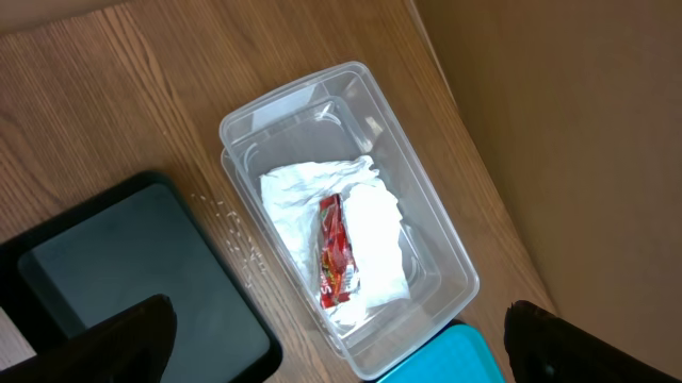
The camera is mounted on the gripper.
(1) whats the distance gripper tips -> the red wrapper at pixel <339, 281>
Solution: 32.3 centimetres
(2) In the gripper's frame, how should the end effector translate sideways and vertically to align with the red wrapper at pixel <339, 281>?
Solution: 0.4 centimetres left, 20.3 centimetres down
